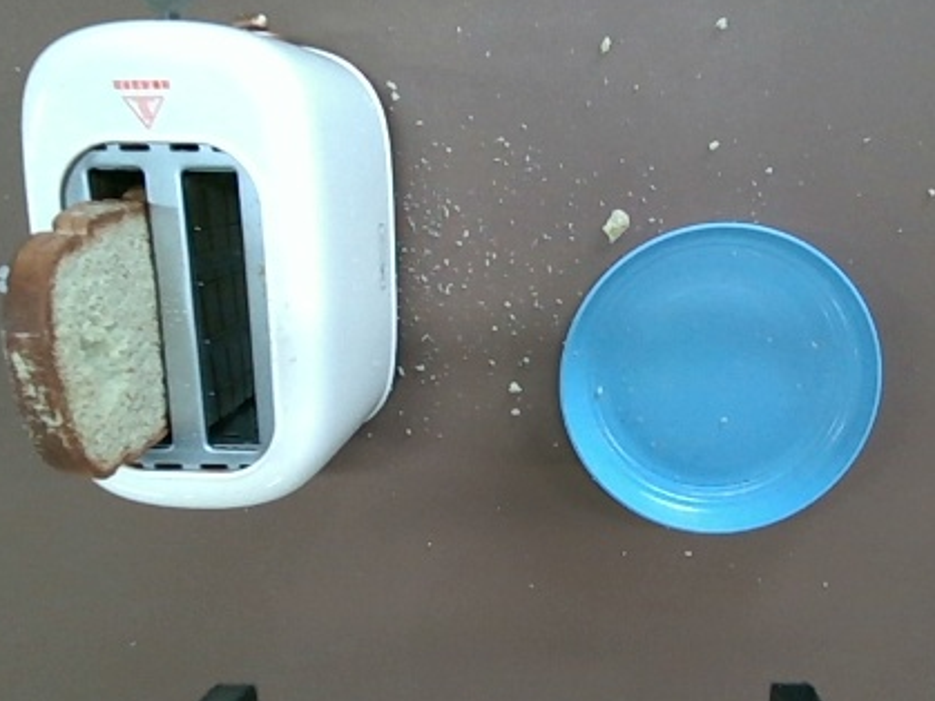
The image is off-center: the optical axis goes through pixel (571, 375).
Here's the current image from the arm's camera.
> Identify the toaster and give its position relative to the camera as x, y, z in inches, using the axes x forward, y left, z up.
(14.4, 5.4, 4.1)
